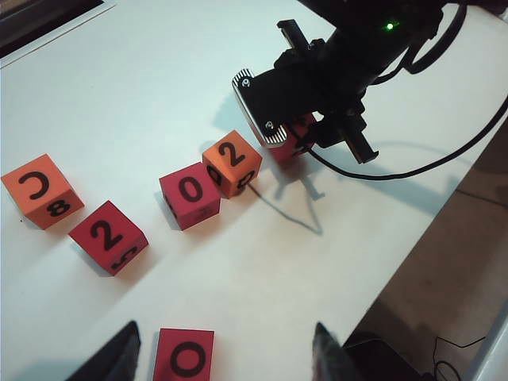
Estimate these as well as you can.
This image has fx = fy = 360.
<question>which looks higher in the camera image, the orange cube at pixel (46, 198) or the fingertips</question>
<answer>the orange cube at pixel (46, 198)</answer>
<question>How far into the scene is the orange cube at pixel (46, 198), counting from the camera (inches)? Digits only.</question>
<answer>14.5</answer>
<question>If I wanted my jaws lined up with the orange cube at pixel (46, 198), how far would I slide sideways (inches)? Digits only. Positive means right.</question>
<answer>-8.3</answer>
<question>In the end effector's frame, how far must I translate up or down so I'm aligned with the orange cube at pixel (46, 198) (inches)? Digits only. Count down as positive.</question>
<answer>4.2</answer>
